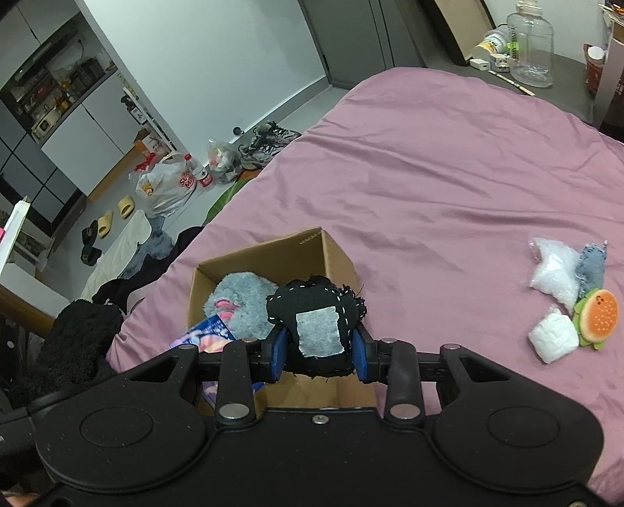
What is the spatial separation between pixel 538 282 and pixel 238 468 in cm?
30.1

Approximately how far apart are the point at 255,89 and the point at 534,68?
4.032ft

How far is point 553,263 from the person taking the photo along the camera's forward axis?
0.727 ft

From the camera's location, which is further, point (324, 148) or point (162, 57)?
point (162, 57)

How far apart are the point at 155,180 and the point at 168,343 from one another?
106.4 centimetres

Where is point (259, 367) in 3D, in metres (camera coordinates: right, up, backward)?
(-0.021, -0.038, -0.094)

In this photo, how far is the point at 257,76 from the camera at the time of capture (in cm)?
121.2

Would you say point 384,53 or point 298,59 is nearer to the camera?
point 384,53

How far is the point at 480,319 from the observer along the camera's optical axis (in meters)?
0.251

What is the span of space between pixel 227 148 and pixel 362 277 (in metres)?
1.082

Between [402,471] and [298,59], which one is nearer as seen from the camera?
[402,471]

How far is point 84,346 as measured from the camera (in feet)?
1.235

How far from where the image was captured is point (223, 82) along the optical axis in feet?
3.668

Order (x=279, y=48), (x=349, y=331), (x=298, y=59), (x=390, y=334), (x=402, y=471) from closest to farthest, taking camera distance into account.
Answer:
(x=402, y=471) → (x=349, y=331) → (x=390, y=334) → (x=279, y=48) → (x=298, y=59)

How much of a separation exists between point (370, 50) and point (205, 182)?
1008 mm

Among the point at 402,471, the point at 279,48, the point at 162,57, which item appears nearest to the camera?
the point at 402,471

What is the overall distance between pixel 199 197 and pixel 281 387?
1.218m

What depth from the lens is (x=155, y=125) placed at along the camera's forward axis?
122.1 centimetres

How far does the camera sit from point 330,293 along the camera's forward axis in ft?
0.414

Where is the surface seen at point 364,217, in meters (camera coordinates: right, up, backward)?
(0.055, 0.052, -0.360)

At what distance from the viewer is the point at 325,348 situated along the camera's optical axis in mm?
122

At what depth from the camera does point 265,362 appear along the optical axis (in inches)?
3.73

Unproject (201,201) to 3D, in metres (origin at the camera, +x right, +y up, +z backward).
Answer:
(-0.558, 0.264, -1.263)
